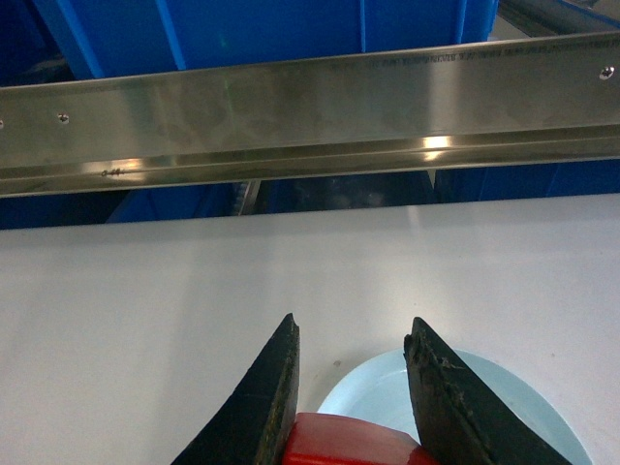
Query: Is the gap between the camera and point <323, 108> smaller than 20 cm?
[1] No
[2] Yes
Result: [1]
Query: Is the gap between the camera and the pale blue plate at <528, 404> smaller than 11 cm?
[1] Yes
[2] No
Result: [2]
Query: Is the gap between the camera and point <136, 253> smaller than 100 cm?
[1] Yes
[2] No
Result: [1]
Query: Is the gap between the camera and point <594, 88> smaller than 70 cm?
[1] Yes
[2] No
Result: [1]
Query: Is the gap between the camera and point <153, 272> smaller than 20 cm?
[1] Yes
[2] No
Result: [2]
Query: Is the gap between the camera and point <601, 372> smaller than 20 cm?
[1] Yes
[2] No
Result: [2]
